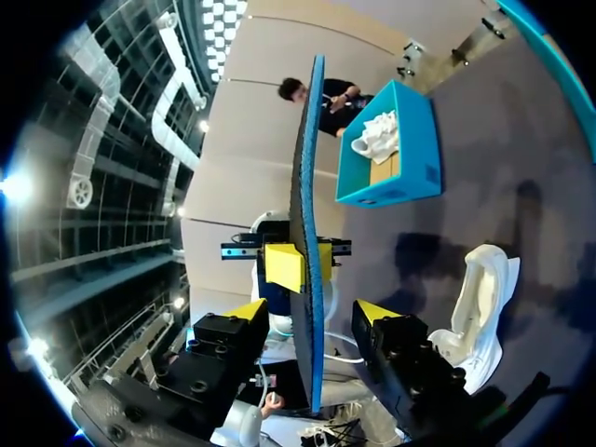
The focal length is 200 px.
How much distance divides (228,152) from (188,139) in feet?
14.573

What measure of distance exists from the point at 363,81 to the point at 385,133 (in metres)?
1.663

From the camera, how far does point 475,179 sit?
29.5cm

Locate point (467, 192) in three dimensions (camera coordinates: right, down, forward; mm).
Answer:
(335, -79, 316)

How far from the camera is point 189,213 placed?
1447 mm

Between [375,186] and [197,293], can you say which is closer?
[375,186]

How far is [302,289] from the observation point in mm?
103

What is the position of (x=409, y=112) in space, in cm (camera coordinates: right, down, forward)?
(24.2, -28.9, 37.8)

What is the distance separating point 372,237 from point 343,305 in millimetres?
360

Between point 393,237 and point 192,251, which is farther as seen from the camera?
point 192,251

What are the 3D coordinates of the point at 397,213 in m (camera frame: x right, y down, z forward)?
(0.266, -0.047, 0.567)

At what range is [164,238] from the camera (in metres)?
4.895

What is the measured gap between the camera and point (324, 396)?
815 millimetres

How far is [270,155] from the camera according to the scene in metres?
1.758

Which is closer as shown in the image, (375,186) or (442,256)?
(442,256)

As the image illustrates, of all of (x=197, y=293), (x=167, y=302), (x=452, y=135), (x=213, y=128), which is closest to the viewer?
(x=452, y=135)

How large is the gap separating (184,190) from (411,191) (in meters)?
6.152

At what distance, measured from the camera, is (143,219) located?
3848mm

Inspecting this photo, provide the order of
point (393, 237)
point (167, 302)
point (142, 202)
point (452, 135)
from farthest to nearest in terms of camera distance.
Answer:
point (167, 302) → point (142, 202) → point (393, 237) → point (452, 135)

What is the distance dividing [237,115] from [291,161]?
730mm

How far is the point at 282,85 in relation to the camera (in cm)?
120.0

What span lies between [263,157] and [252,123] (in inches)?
14.30

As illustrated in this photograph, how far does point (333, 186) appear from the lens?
1887 mm
